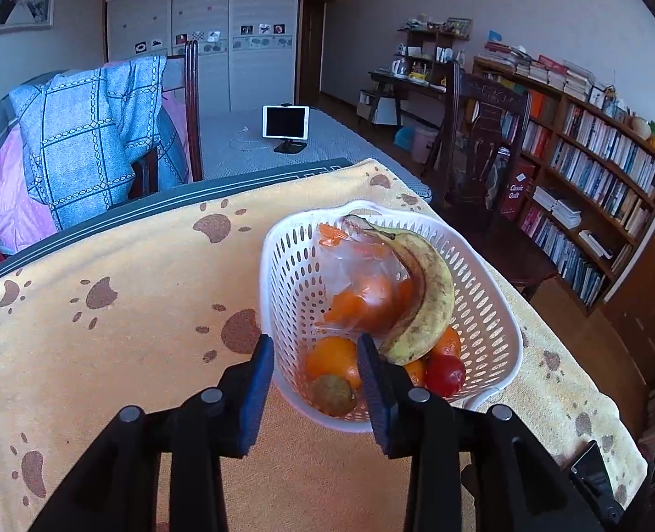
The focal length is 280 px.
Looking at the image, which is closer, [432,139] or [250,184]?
[250,184]

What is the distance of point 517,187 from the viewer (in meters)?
1.453

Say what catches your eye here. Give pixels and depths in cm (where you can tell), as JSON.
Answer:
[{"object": "spotted banana", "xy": [428, 297], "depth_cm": 18.3}, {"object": "blue blanket", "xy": [97, 137], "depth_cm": 36.5}, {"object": "brown kiwi", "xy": [334, 396]}, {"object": "white plastic basket", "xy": [492, 316], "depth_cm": 18.4}, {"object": "red tomato", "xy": [446, 375], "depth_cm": 16.3}]

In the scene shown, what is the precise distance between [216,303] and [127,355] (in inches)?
3.72

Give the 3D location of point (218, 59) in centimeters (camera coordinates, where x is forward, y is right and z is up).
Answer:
(250.1, -125.1, 246.0)

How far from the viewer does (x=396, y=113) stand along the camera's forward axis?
2.898 m

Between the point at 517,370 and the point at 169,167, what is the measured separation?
2.674ft

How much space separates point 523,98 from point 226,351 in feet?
3.974

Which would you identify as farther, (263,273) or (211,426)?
(263,273)

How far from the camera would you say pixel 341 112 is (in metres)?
3.477

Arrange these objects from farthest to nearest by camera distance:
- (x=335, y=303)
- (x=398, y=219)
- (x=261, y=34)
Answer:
(x=261, y=34)
(x=398, y=219)
(x=335, y=303)

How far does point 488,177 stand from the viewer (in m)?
0.951

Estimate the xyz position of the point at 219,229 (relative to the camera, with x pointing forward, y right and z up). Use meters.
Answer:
(0.298, -0.121, 0.041)

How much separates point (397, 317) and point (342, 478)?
121 millimetres

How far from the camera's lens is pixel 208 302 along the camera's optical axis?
235 millimetres

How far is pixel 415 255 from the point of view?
209 millimetres

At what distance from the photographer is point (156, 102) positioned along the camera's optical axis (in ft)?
1.556

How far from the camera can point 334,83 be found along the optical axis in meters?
3.827
